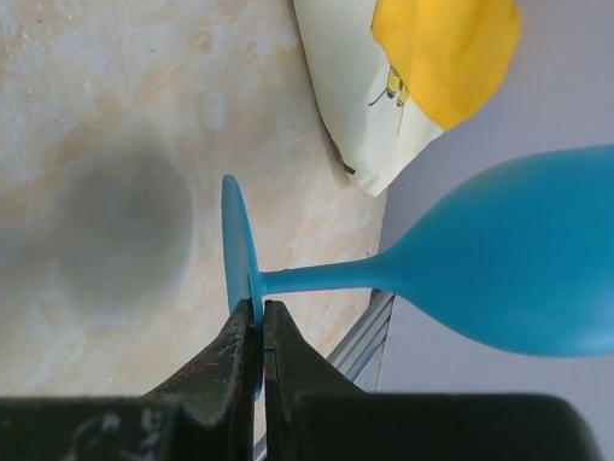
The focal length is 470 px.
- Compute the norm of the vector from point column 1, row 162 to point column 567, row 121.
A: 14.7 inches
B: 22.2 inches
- A
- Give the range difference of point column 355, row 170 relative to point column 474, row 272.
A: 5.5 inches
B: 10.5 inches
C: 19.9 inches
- A
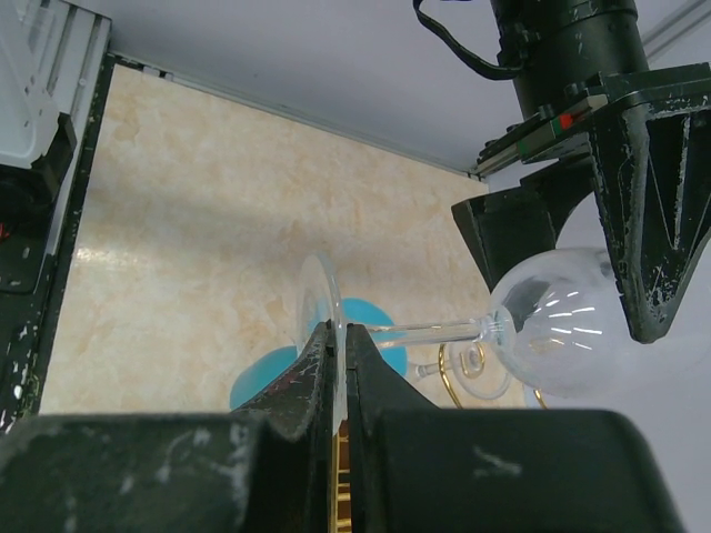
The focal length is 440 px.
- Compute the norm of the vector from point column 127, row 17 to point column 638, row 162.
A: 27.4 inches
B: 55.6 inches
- A
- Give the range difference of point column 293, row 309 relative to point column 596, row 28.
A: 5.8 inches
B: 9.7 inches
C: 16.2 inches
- C
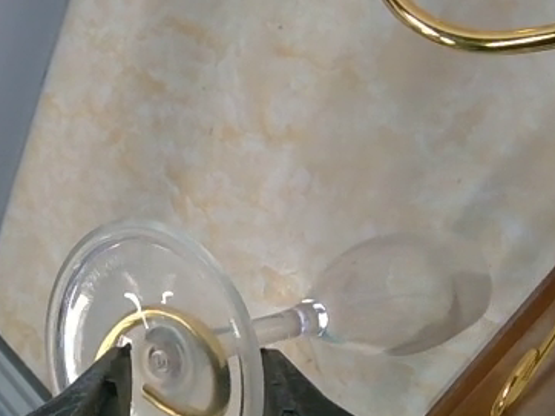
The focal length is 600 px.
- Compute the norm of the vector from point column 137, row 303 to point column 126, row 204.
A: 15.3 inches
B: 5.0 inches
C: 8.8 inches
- A
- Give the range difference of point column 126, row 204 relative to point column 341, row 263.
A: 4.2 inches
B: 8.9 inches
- A
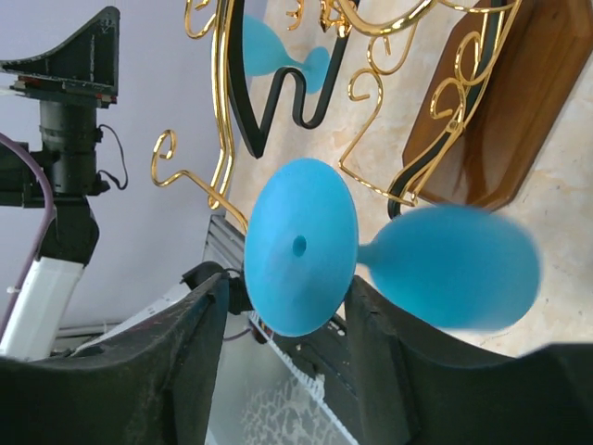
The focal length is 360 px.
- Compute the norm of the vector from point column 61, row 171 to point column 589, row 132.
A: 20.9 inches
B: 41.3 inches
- A
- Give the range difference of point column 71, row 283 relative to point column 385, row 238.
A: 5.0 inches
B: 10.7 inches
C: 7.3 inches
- B
